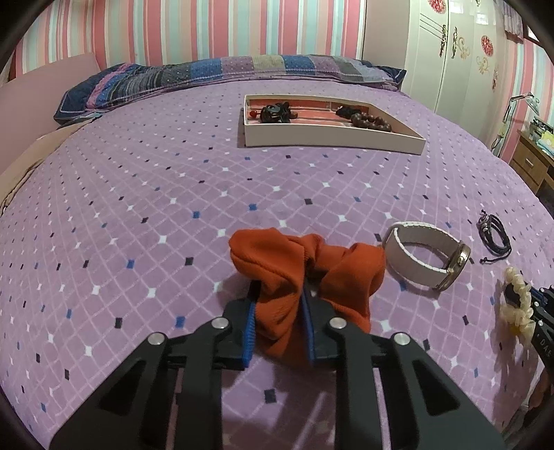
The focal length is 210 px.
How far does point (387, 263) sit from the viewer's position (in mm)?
152

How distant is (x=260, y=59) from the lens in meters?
0.867

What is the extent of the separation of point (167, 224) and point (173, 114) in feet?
1.477

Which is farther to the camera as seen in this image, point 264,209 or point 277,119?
point 277,119

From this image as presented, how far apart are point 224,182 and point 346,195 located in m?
0.130

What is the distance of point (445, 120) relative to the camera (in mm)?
645

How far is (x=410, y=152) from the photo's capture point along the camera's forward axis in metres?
0.325

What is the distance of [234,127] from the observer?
353mm

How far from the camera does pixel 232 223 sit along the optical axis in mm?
179

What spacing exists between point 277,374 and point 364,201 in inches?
6.94

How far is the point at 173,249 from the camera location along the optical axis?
0.157 m

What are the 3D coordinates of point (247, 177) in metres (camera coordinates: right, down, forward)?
(-0.033, -0.055, 0.231)

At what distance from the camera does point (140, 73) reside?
36.76 inches

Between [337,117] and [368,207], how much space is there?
32.5cm

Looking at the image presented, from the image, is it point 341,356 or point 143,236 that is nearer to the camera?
point 341,356

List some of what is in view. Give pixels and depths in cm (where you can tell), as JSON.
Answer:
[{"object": "black cord bracelet", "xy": [493, 234]}, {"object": "orange scrunchie", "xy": [308, 273]}, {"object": "purple bedspread", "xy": [173, 215], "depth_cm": 18.5}, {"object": "white-strapped watch", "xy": [428, 256], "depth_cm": 15.6}]

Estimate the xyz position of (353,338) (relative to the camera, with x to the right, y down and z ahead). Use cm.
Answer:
(2.8, 4.0, 6.6)

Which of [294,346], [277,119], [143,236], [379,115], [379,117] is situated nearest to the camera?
[294,346]
